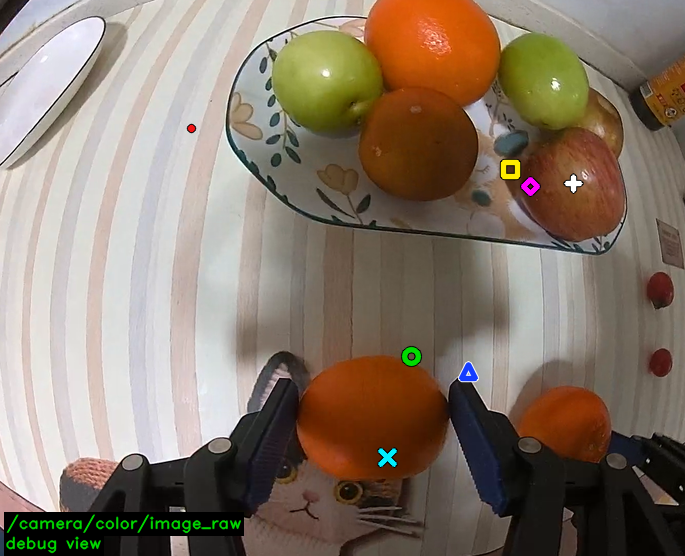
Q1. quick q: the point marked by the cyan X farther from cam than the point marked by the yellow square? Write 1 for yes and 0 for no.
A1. 0

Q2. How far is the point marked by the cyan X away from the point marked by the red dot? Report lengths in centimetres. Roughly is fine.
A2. 20 centimeters

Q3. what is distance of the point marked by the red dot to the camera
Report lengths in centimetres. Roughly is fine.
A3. 16 centimeters

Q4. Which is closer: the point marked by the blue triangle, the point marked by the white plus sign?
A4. the point marked by the white plus sign

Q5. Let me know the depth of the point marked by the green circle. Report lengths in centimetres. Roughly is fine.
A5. 16 centimeters

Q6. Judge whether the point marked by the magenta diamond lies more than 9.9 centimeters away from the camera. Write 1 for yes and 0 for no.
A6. 1

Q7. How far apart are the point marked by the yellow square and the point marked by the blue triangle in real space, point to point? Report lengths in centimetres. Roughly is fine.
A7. 13 centimeters

